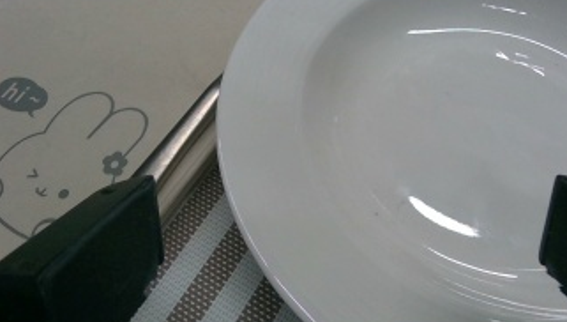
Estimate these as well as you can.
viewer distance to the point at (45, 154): 18.3 centimetres
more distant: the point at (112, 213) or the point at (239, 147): the point at (239, 147)
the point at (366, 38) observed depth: 17.2 centimetres
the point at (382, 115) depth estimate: 16.1 centimetres
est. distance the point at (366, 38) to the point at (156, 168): 10.9 centimetres
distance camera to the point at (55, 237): 6.6 centimetres
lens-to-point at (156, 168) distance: 16.6 centimetres
